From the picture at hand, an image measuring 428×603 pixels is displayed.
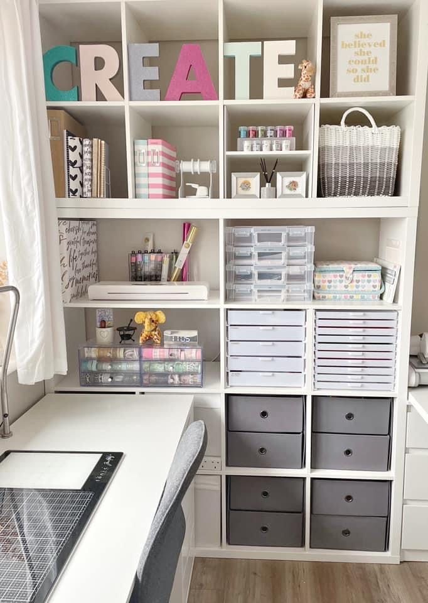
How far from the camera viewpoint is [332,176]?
196 cm

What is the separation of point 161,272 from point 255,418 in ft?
2.45

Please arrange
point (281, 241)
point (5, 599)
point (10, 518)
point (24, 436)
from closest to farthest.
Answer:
point (5, 599) → point (10, 518) → point (24, 436) → point (281, 241)

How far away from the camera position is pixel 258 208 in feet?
6.44

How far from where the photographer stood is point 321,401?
2.10m

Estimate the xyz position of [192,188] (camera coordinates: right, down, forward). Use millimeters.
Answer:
(-94, -508, 2324)

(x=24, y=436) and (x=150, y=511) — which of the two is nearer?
(x=150, y=511)

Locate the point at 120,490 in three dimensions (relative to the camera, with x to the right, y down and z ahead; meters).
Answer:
(-0.25, 0.50, 1.39)

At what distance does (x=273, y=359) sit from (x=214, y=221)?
700 mm

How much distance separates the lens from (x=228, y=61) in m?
2.22

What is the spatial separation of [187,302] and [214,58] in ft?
3.55

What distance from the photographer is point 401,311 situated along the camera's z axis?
199 centimetres

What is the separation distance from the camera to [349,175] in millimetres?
1955

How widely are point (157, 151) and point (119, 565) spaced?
4.71 feet

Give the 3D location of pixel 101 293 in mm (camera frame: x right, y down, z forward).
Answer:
(-452, -34, 2078)

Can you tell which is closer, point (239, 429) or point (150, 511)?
point (150, 511)

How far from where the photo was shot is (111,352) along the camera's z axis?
6.88 feet

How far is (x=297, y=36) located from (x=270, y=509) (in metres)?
2.01

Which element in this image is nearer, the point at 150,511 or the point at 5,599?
the point at 5,599

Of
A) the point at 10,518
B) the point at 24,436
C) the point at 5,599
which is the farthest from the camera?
the point at 24,436

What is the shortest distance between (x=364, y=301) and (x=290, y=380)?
0.43m

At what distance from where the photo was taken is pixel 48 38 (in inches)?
81.4

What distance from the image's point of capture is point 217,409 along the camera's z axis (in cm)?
212
